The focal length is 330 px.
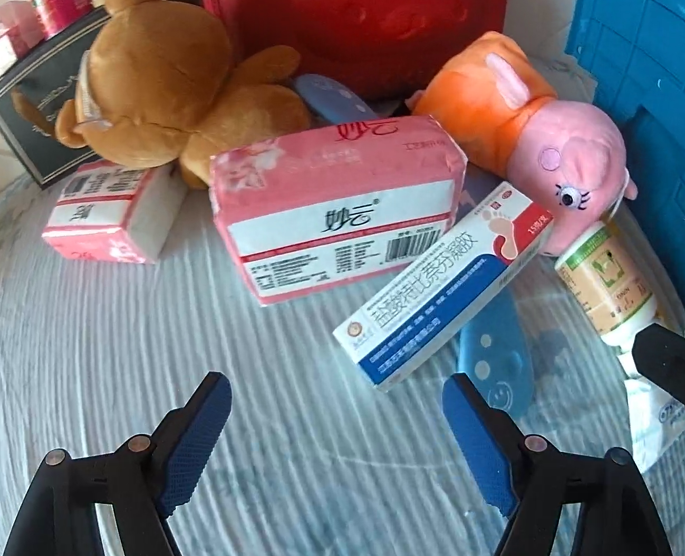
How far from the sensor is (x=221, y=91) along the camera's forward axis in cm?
16.5

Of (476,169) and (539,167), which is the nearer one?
(539,167)

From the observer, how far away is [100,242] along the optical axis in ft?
0.601

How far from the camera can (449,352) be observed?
0.167 meters

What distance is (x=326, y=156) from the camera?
127 mm

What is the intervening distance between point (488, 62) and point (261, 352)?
0.800ft

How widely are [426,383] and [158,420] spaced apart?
150mm

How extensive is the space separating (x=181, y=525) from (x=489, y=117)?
0.323 metres

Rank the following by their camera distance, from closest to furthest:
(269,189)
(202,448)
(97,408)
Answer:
(202,448) → (269,189) → (97,408)

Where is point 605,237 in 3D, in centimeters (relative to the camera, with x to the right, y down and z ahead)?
(17.0, -2.7, 16.0)

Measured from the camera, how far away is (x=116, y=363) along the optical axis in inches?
6.61

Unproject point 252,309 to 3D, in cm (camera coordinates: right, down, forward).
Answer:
(-5.3, 1.8, 18.5)

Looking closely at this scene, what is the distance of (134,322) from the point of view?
0.183 m

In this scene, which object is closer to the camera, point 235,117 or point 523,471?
point 523,471

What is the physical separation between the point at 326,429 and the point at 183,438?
0.304ft

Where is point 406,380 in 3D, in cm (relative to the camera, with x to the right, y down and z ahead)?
(3.3, 5.3, 16.1)

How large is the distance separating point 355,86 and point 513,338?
242mm

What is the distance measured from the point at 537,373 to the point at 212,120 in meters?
0.239

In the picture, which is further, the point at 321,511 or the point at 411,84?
the point at 411,84

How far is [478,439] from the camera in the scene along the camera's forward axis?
0.258 ft

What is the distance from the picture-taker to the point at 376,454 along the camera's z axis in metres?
0.142

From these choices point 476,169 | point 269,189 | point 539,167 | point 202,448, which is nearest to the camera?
point 202,448

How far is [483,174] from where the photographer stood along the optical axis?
0.232m
